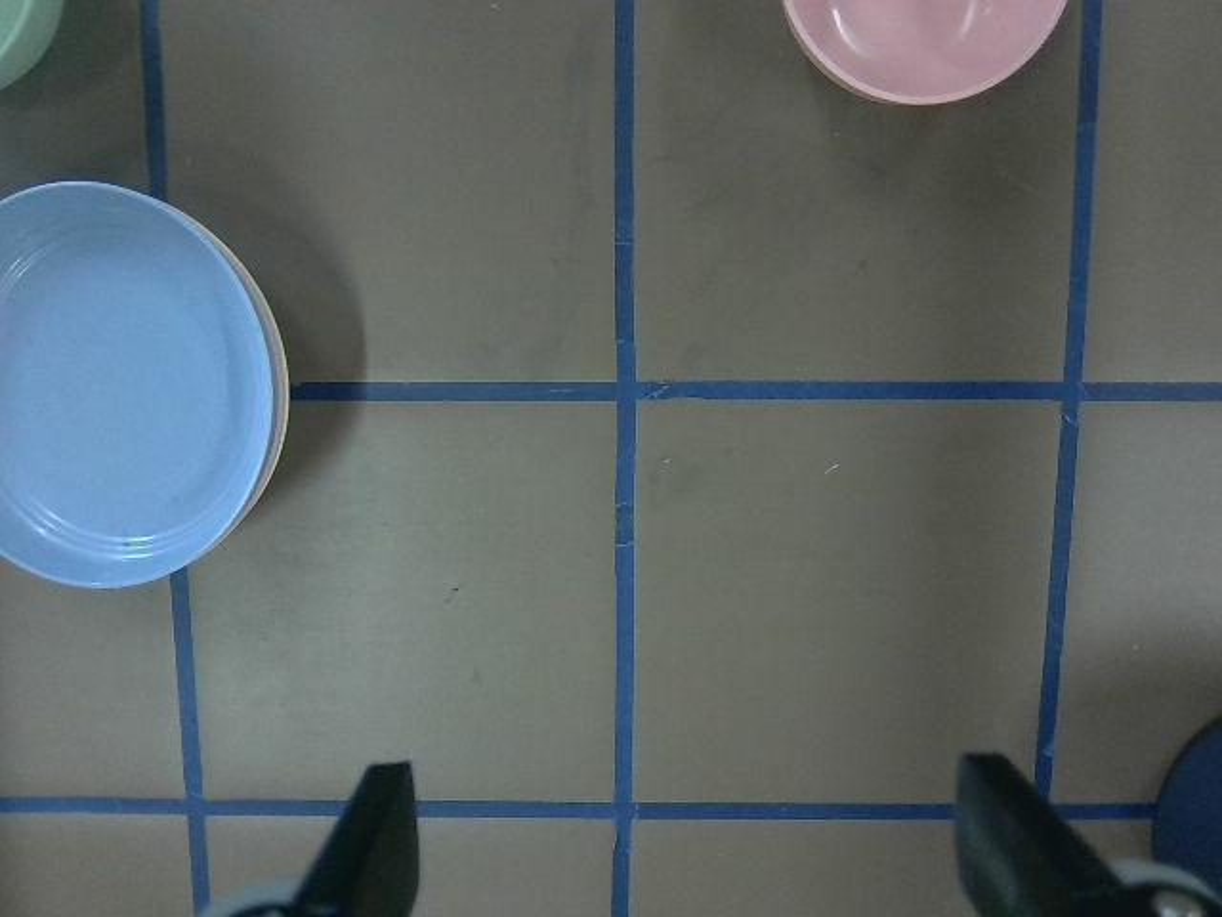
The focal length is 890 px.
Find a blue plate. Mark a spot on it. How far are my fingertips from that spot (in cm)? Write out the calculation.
Where the fingertips would meet: at (680, 778), depth ≈ 16.0 cm
Blue plate: at (138, 373), depth ≈ 46.7 cm
Forward = object depth − fingertip depth = 46.7 − 16.0 = 30.7 cm
Right of the fingertips ≈ -26.3 cm
Down from the fingertips ≈ -10.2 cm
Straight-line distance = √(forward² + right² + down²) = √(30.7² + (-26.3)² + (-10.2)²) = 41.7 cm
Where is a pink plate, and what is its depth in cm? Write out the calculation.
Pixel: (913, 52)
Edge pixels: (806, 52), (1033, 52)
Apparent size = 1033 − 806 = 227 px
Physical size ≈ 10.3 cm
Distance from the camera = focal length × physical size / apparent size = 890 × 10.3 / 227 = 40.4 cm
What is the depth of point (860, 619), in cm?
48.7
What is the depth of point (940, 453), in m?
0.477
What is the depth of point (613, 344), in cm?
47.1
